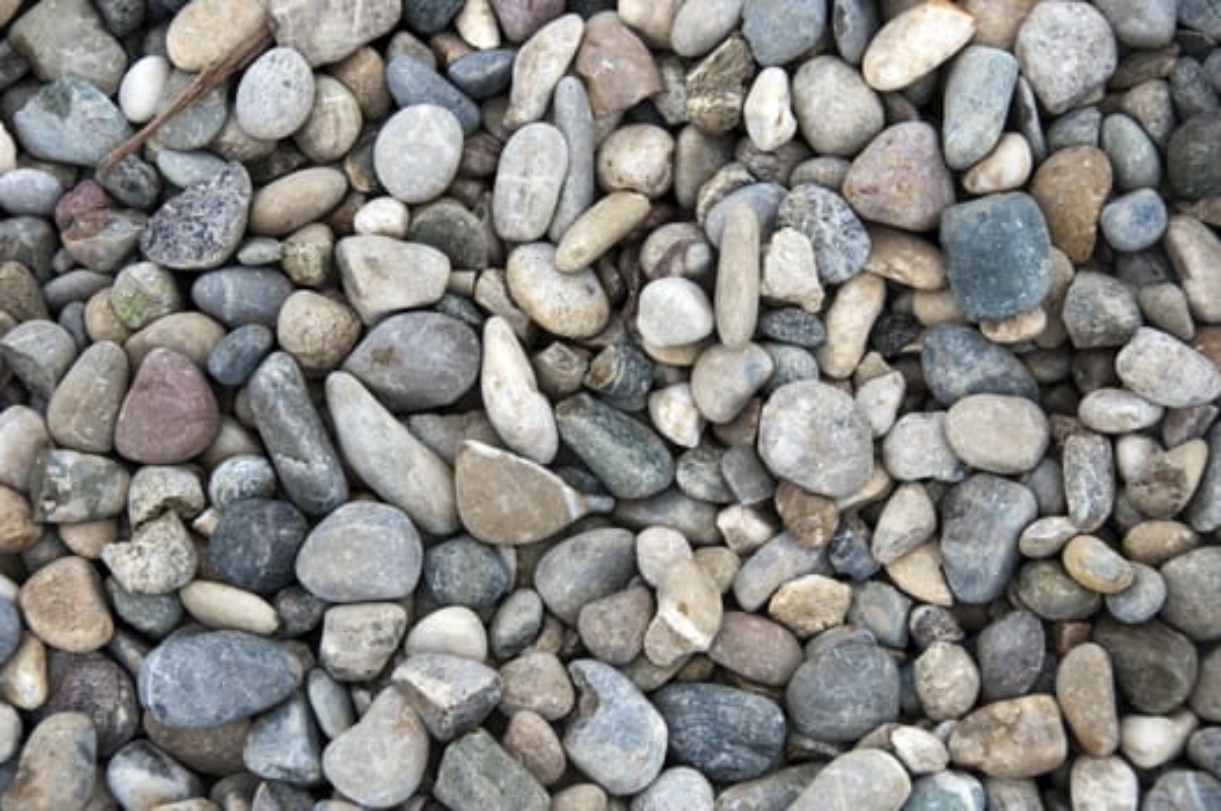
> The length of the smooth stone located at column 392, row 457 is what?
60 millimeters
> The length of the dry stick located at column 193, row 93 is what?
69 millimeters
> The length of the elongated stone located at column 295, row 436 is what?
49 millimeters
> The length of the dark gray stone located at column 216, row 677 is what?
46 millimeters
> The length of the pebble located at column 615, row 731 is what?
41 millimeters
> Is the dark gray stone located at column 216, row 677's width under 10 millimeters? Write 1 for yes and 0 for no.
0
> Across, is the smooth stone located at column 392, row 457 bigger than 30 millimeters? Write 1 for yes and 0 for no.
0
